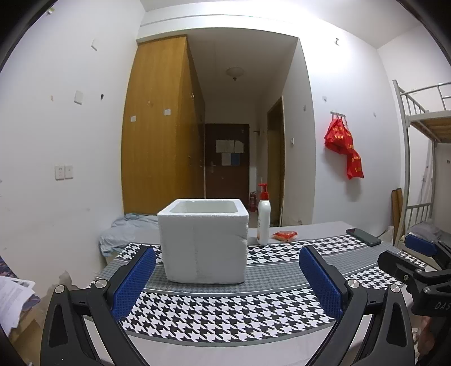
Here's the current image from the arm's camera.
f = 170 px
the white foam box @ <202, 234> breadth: 0.18m
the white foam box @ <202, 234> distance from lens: 0.33m
